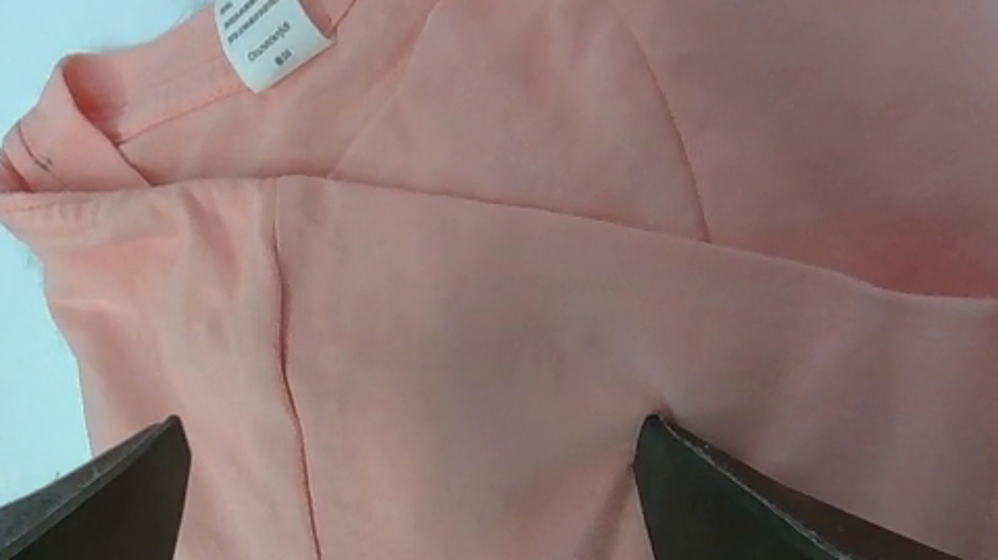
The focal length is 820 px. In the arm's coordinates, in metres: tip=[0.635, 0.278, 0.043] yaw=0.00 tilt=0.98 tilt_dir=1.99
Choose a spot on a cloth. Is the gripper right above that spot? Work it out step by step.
Cloth: pixel (469, 311)
Where the gripper would land: (456, 436)
Error right in the image ≈ 0.003 m
Error up in the image ≈ 0.025 m
Image right, in the arm's axes = (cos(yaw), sin(yaw)) = (cos(0.00), sin(0.00)) = (1.000, 0.000)
Image up, in the arm's axes = (-sin(yaw), cos(yaw)) = (0.000, 1.000)
Move = error right * image right + error up * image up = 0.003 * (1.000, 0.000) + 0.025 * (0.000, 1.000) = (0.003, 0.025) m
Goal = tip + move = (0.635, 0.278) + (0.003, 0.025) = (0.638, 0.303) m
Distance to move = sqrt(0.003^2 + 0.025^2) = 0.025 m
Lined up (within 0.02 m)? 0.025 >= 0.02, so no
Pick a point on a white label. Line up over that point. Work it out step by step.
White label: pixel (273, 23)
Where the gripper would land: (456, 436)
Error right in the image ≈ -0.046 m
Error up in the image ≈ 0.091 m
Image right, in the arm's axes = (cos(yaw), sin(yaw)) = (cos(0.00), sin(0.00)) = (1.000, 0.000)
Image up, in the arm's axes = (-sin(yaw), cos(yaw)) = (0.000, 1.000)
Move = error right * image right + error up * image up = -0.046 * (1.000, 0.000) + 0.091 * (0.000, 1.000) = (-0.046, 0.091) m
Goal = tip + move = (0.635, 0.278) + (-0.046, 0.091) = (0.589, 0.369) m
Distance to move = sqrt((-0.046)^2 + 0.091^2) = 0.102 m
Lined up already (within 0.02 m)? 0.102 >= 0.02, so no
